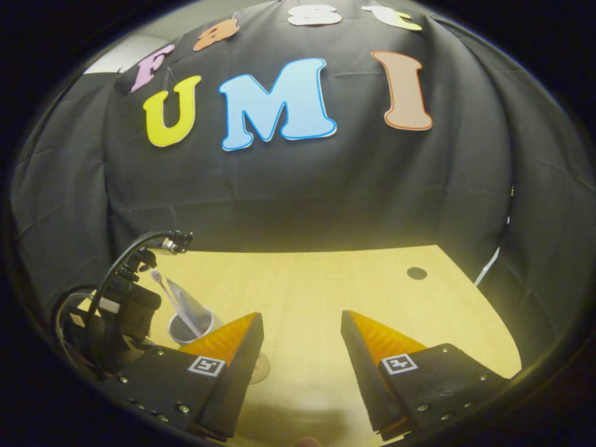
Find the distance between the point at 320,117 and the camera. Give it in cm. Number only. 46.0
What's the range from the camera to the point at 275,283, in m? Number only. 0.487
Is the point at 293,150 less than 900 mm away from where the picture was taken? Yes.
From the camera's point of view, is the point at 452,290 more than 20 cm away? Yes.
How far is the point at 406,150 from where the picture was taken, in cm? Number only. 45.0
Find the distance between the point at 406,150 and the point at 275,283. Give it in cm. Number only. 53.2
